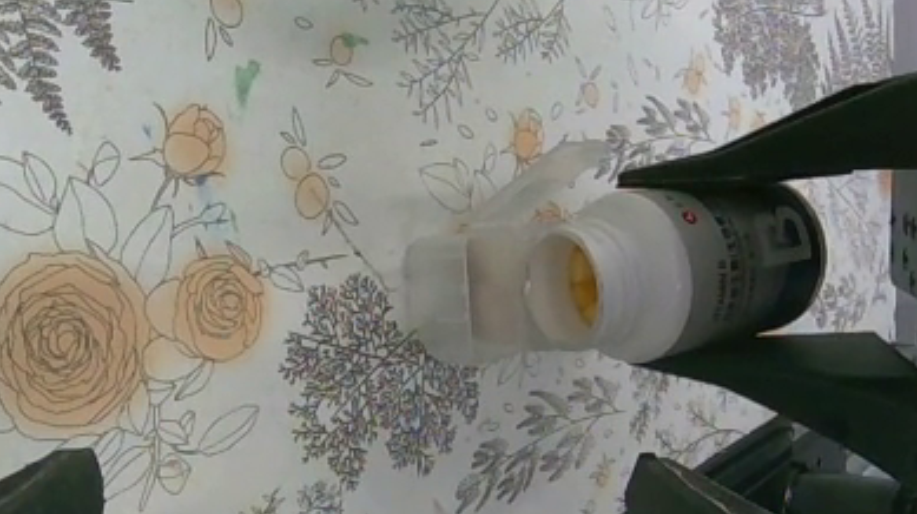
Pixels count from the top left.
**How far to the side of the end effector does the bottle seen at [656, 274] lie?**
right: 3.0 inches

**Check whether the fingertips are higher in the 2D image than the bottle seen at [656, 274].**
no

